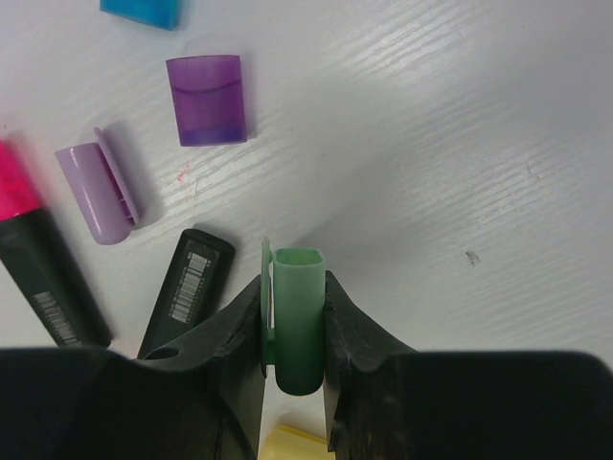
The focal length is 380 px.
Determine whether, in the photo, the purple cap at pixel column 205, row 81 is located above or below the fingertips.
Above.

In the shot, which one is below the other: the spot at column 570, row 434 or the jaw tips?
The spot at column 570, row 434.

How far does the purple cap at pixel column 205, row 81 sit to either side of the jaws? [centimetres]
Left by 3.0 centimetres.

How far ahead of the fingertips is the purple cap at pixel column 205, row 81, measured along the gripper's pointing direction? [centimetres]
4.4 centimetres.

